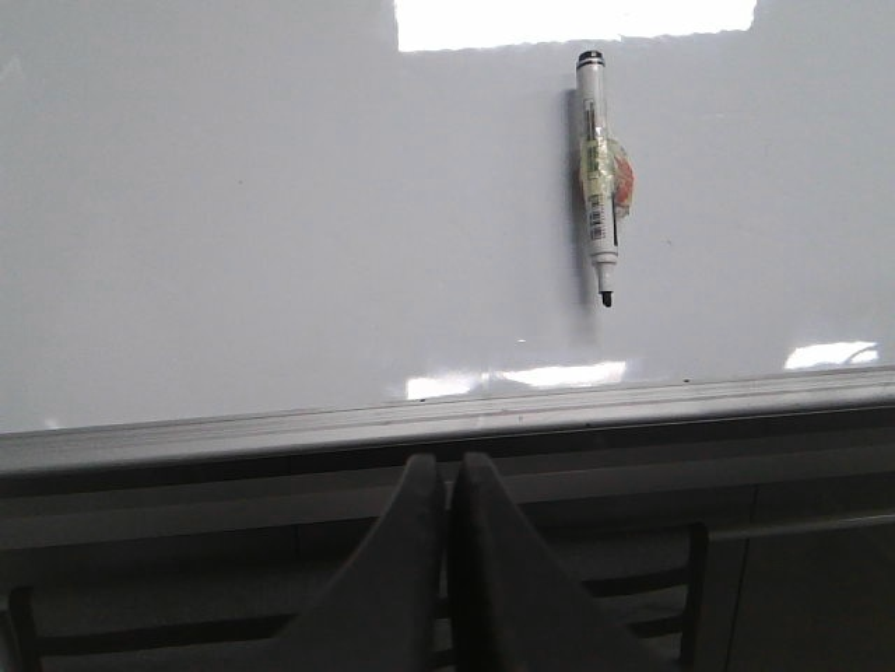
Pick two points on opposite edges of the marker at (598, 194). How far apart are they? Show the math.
True size ≈ 13.6 cm
Edge pixels: (591, 50), (604, 304)
Size in the image = √((604 - 591)² + (304 - 50)²) = 254 px
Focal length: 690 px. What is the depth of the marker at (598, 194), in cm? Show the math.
Depth = focal length · true size / size in the image = 690 · 13.6 / 254 = 36.9 cm
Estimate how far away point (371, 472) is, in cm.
35.2
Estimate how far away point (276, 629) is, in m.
0.398
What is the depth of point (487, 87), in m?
0.373
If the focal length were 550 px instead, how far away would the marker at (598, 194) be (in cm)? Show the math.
Depth = focal length · true size / size in the image = 550 · 13.6 / 254 = 29.4 cm
